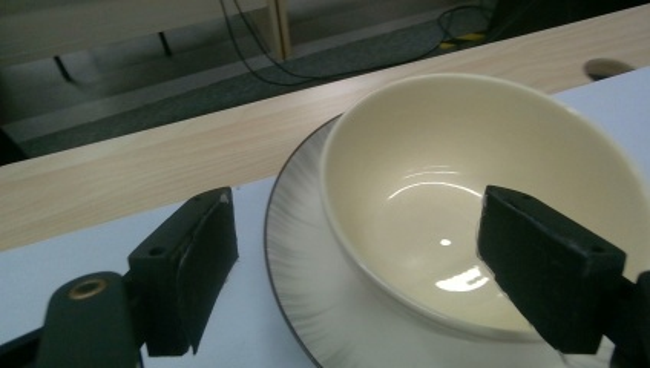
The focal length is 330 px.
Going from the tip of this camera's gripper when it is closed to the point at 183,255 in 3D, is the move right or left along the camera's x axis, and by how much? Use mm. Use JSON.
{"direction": "left", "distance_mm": 39}

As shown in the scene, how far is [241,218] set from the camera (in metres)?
0.201

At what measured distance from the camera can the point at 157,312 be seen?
0.065 meters

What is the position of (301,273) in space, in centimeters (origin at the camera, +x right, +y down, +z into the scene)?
(-1.1, 4.5, 16.5)

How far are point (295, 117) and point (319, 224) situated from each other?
127 millimetres

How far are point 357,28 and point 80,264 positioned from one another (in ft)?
5.038

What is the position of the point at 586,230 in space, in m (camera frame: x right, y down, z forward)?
(0.056, 0.010, 0.070)

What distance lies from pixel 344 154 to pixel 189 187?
0.147 meters

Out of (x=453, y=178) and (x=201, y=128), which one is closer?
(x=453, y=178)

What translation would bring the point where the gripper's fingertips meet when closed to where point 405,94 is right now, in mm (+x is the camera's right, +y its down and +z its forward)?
(29, -50, 48)

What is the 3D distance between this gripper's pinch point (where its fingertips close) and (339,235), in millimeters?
12

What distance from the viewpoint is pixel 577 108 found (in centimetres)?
24.4

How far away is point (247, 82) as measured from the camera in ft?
4.298

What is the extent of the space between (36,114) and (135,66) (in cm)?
39.8

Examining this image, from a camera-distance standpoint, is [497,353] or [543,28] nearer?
[497,353]

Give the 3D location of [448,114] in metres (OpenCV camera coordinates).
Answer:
(0.064, -0.035, 0.169)

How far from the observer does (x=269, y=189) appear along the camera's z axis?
0.213 m

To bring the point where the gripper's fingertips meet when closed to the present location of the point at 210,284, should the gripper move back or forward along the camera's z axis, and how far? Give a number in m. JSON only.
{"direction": "back", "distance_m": 0.034}

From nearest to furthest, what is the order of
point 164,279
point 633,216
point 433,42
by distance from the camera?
point 164,279 → point 633,216 → point 433,42

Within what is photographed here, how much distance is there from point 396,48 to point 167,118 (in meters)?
0.972

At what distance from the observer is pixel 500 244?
0.287 feet

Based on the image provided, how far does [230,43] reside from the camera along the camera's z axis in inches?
56.68

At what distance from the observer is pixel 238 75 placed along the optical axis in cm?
133.2

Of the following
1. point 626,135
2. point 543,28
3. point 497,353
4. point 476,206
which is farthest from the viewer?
point 543,28

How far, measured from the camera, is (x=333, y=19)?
153.4cm

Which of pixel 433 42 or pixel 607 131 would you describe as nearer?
pixel 607 131

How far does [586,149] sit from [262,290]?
0.534 ft
